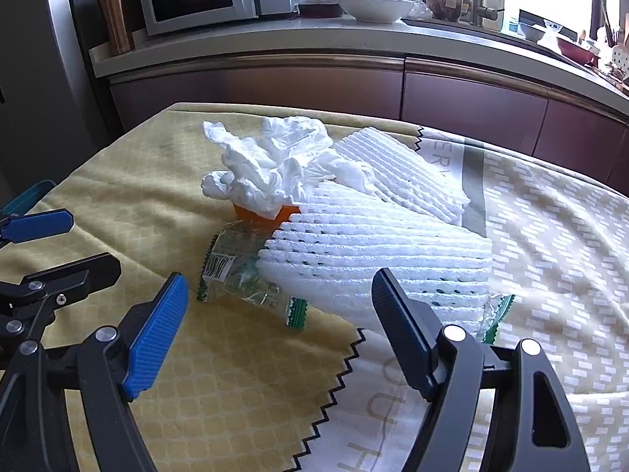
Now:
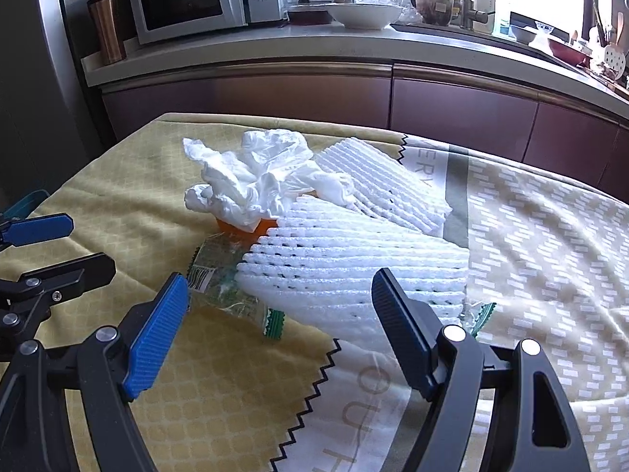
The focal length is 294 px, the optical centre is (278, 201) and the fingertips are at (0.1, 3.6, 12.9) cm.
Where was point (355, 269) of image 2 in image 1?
[382, 258]
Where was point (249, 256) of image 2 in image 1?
[272, 243]
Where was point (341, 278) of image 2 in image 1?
[368, 267]
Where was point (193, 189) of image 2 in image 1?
[211, 175]
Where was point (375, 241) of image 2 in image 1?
[400, 229]
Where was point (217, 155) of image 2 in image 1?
[237, 140]
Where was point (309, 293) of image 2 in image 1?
[335, 282]
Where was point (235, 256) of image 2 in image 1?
[256, 243]
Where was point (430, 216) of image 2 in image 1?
[449, 207]
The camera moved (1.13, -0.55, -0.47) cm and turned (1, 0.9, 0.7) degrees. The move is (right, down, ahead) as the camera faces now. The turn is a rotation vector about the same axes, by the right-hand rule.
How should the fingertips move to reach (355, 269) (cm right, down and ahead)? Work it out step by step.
Match in image 1: (382, 258)
Lens distortion: too large to triangulate
Depth by eye: about 13.6 cm
Right of the camera: about 3.7 cm
Down from the camera: about 3.3 cm
From the fingertips = (right, down, depth) - fingertips = (3.7, 3.3, 13.6) - (0.1, 3.6, 12.9) = (3.6, -0.3, 0.7) cm
Would closing now pinch that exact spot? maybe
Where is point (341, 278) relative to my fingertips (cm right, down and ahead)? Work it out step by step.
Match in image 1: (368, 267)
Lens distortion: too large to triangulate
Depth by eye: about 13.5 cm
Right of the camera: about 3.0 cm
Down from the camera: about 3.7 cm
From the fingertips = (right, down, depth) - fingertips = (3.0, 3.7, 13.5) - (0.1, 3.6, 12.9) = (2.9, 0.1, 0.6) cm
Would closing now pinch that exact spot? maybe
